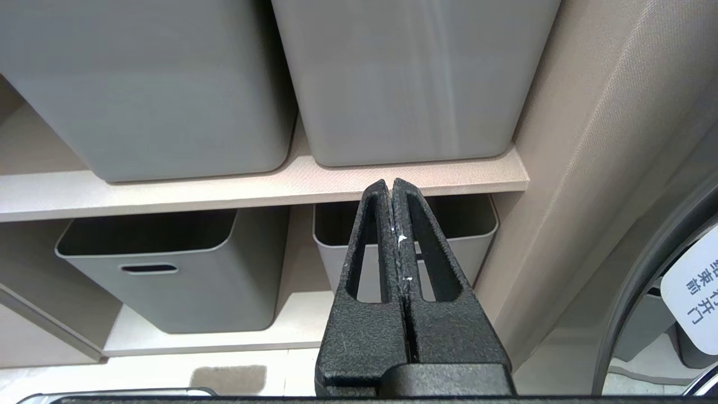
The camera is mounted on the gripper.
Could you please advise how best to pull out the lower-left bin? Pull gently by its front handle slot.
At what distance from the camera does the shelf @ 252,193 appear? 40.7 centimetres
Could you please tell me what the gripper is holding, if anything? Nothing; it is empty.
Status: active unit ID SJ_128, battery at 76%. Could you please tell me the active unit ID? SJ_128
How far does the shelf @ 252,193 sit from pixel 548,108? 31.7 centimetres
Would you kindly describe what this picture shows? A black gripper with its fingers closed points toward a light-coloured shelving unit holding grey bins on two levels, with part of a round mirror-like object and a white label with dark writing at the right.
